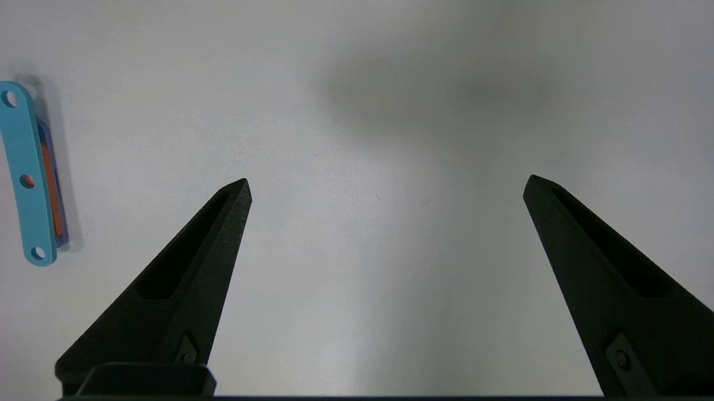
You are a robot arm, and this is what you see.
Looking at this photo, would you say the spot at pixel 651,331 is nearer to the camera than the spot at pixel 90,26?

Yes

Could you estimate how far the spot at pixel 328,322 is from the camera in inches? Round it. Use a full sentence.

The range from the camera to the spot at pixel 328,322 is 10 inches.

What's the depth to the spot at pixel 153,195 in inches? Round it. Use a full sentence.

The spot at pixel 153,195 sits 9 inches from the camera.

Camera distance of the spot at pixel 70,268 in inches? Round it. Use a full sentence.

The spot at pixel 70,268 appears at a camera distance of 10 inches.

